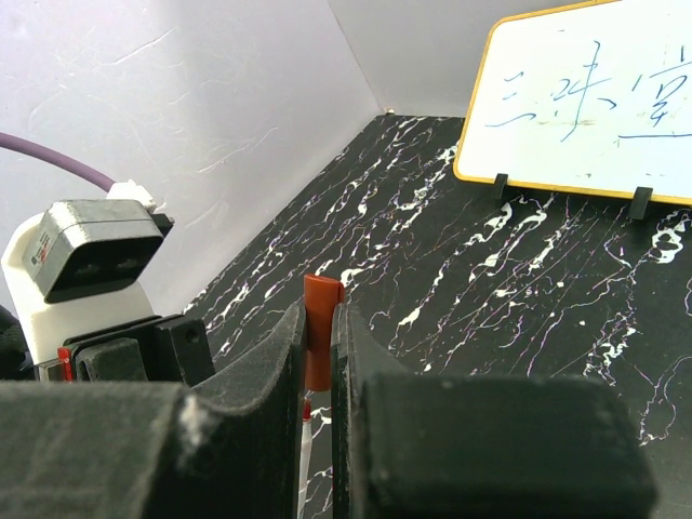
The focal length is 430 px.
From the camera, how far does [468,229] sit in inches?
20.51

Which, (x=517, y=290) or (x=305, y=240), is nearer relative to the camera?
(x=517, y=290)

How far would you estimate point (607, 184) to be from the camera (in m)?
0.426

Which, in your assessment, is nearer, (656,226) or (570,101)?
(656,226)

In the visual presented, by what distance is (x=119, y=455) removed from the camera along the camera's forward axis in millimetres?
30

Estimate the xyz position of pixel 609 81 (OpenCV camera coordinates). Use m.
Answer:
(0.275, -0.190, 0.440)

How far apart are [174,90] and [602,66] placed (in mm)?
571

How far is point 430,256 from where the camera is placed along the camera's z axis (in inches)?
20.51

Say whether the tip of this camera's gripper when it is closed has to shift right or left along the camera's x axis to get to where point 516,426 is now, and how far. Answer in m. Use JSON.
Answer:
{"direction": "right", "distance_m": 0.021}

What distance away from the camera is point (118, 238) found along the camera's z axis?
17.3cm

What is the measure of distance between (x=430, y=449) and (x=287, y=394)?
0.048 metres

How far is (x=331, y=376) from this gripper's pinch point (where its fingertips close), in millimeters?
23

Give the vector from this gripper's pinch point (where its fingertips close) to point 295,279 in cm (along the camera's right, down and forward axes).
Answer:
(-6.6, 0.6, 46.9)

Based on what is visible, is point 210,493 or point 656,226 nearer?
point 210,493

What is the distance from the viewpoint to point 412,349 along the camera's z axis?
1.457ft

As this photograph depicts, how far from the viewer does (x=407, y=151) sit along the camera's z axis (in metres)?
0.710

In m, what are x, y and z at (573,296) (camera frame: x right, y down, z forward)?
(0.214, 0.031, 0.398)

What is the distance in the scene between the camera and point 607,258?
1.338 feet

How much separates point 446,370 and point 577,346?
0.118 meters

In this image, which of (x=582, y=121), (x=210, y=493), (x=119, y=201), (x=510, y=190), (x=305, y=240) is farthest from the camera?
(x=305, y=240)

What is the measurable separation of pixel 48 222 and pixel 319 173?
25.98 inches

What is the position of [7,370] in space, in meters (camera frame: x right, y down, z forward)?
(-0.168, 0.053, 0.208)

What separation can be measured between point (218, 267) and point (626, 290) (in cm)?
59.6

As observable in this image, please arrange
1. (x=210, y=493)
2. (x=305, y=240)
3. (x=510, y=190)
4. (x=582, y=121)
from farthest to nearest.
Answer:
(x=305, y=240)
(x=510, y=190)
(x=582, y=121)
(x=210, y=493)

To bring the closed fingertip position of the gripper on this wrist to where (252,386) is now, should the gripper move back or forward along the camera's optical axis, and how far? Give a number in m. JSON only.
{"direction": "back", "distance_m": 0.074}

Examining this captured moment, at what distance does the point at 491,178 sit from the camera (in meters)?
0.515

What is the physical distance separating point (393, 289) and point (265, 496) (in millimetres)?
456
